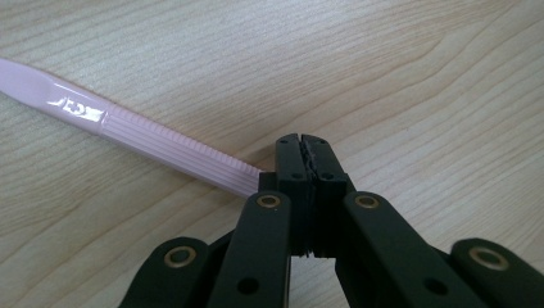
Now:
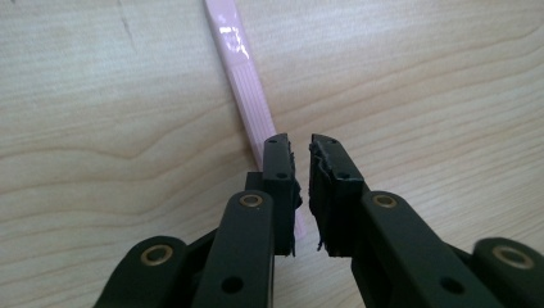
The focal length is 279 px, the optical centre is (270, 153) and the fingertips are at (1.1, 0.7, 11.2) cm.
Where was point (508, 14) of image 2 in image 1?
[396, 35]
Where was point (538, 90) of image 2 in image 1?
[457, 112]
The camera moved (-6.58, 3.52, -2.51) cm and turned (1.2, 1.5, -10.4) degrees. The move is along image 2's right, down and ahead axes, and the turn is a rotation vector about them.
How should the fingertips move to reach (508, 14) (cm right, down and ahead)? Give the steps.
Match in image 1: (396, 35)
Lens distortion: small
Without the rotation = (396, 35) rotated by (-1.2, -1.5, 10.4) degrees = (405, 67)
Shift in x = 405 - 508 = -103 px
Pixels from centre = 405 - 270 = 135 px
Depth = (focal length * move right - pixels from centre * move ahead) / shift = (279 * (-6.58) - 135 * (-2.51)) / (-103) = (-1835.82 - (-338.85)) / (-103) = -1496.97 / (-103) = 14.5 cm
Right of the camera = (x - centre x) * depth / focal length = (508 - 270) * 14.5 / 279 = 12.4 cm
Down from the camera = (y - centre y) * depth / focal length = (14 - 153) * 14.5 / 279 = -7.2 cm
Offset = (right, down, depth) - fingertips = (12.4, -7.2, 14.5) - (1.1, 0.7, 11.2) = (11.3, -7.9, 3.3) cm
Between the fingers? no
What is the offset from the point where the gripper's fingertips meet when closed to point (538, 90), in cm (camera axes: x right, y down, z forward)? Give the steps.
Match in image 1: (457, 112)
Lens distortion: small
Without the rotation = (457, 112) rotated by (-1.2, -1.5, 10.4) degrees = (450, 152)
Shift in x = 450 - 538 = -88 px
Pixels from centre = 450 - 270 = 180 px
Depth = (focal length * move right - pixels from centre * move ahead) / shift = (279 * (-6.58) - 180 * (-2.51)) / (-88) = (-1835.82 - (-451.8)) / (-88) = -1384.02 / (-88) = 15.7 cm
Right of the camera = (x - centre x) * depth / focal length = (538 - 270) * 15.7 / 279 = 15.1 cm
Down from the camera = (y - centre y) * depth / focal length = (90 - 153) * 15.7 / 279 = -3.5 cm
Offset = (right, down, depth) - fingertips = (15.1, -3.5, 15.7) - (1.1, 0.7, 11.2) = (14.0, -4.2, 4.5) cm
Between the fingers? no
